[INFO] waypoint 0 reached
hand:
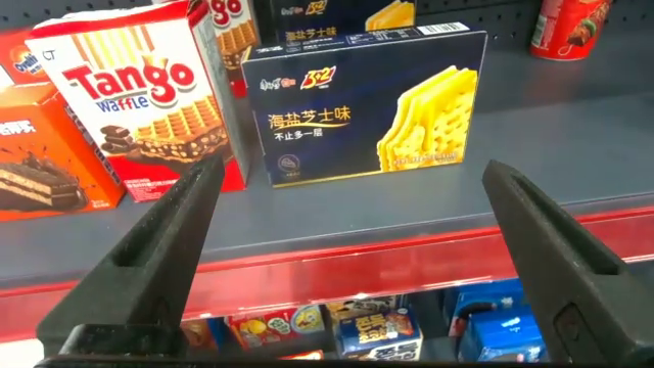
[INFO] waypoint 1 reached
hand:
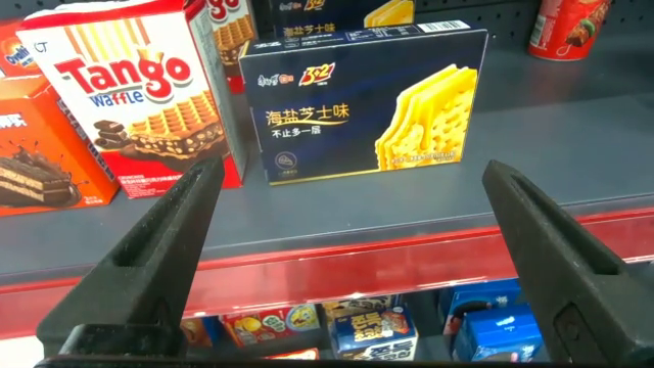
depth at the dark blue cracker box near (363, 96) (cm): 21.7
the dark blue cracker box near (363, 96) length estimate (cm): 14.9
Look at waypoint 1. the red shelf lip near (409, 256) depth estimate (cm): 21.4
